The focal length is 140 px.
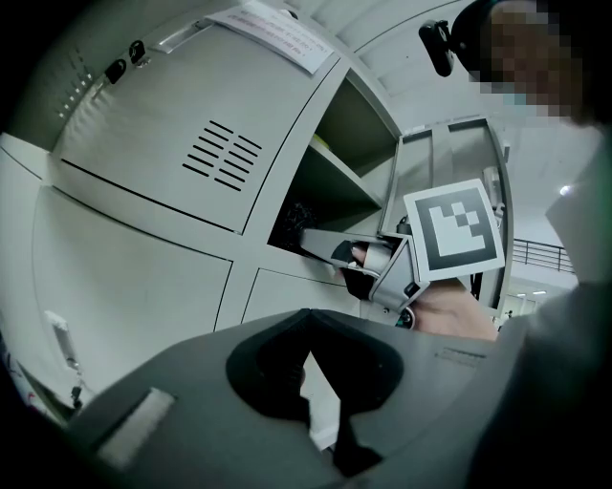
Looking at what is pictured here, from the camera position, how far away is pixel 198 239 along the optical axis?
0.399 ft

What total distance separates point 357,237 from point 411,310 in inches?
3.24

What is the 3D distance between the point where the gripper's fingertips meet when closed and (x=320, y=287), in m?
0.11

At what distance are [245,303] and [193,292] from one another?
59 millimetres

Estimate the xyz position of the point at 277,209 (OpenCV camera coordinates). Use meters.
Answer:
(-0.034, -0.039, 0.163)

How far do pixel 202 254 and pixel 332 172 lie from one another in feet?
0.94

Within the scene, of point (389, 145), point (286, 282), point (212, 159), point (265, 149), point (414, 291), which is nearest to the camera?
point (414, 291)

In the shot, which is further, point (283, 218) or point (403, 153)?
point (403, 153)

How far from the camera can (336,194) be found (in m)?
0.40

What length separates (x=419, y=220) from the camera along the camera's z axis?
84 mm

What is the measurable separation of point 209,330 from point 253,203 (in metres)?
0.16

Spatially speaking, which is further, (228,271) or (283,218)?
(283,218)

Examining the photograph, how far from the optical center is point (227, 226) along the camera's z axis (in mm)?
136

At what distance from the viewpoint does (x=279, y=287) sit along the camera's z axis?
17.8cm

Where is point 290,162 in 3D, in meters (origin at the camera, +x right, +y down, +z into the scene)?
(-0.021, -0.098, 0.162)

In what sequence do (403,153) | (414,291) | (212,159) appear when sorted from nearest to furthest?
(414,291) < (212,159) < (403,153)

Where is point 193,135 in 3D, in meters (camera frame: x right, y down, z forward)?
(-0.111, -0.106, 0.100)

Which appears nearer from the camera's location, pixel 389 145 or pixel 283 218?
pixel 283 218

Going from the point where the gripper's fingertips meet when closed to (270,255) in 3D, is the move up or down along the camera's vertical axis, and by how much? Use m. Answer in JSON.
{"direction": "up", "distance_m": 0.039}

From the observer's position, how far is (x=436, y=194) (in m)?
0.08

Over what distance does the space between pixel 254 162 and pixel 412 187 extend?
32.3 cm

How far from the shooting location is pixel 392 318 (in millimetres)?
107

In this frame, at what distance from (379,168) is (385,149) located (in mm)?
66

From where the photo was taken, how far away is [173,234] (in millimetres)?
108

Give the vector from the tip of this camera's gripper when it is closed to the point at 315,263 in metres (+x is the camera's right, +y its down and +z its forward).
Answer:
(0.003, -0.025, 0.093)

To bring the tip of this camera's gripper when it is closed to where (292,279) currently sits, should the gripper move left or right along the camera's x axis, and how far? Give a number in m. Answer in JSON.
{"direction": "left", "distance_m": 0.028}

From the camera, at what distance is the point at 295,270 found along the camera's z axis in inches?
7.38
